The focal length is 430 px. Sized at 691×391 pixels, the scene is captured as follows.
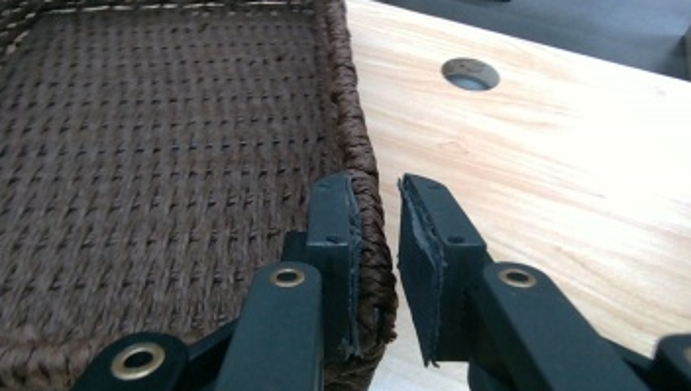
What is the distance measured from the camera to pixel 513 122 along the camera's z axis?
32.7 centimetres

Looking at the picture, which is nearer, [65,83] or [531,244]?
[531,244]

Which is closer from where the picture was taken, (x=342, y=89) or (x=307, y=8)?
(x=342, y=89)

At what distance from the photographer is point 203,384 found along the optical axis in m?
0.062

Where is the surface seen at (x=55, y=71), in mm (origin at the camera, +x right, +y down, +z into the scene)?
(-219, -94, 313)

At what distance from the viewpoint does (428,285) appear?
0.081m

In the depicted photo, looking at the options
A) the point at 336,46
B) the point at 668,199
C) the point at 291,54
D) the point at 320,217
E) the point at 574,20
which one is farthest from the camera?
the point at 574,20

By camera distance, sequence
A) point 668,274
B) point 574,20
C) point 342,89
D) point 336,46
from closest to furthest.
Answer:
point 342,89, point 336,46, point 668,274, point 574,20

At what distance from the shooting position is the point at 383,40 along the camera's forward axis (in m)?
0.398

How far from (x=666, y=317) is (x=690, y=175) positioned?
5.03 inches

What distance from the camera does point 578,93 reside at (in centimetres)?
35.7

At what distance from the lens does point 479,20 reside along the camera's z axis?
1.626m

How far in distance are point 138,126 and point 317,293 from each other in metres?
0.261

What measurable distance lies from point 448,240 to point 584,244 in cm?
21.7

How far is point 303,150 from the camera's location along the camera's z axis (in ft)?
0.874

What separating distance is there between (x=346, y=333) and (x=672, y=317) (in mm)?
230

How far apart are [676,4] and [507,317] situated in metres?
2.381

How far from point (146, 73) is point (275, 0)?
139 mm

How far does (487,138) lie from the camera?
314 mm

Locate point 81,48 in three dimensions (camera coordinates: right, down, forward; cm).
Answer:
(-21.2, -11.8, 33.3)

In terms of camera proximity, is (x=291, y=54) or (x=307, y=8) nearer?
(x=291, y=54)

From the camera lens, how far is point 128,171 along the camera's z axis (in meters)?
0.255

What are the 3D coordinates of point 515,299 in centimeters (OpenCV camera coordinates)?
(2.5, 1.6, 6.5)
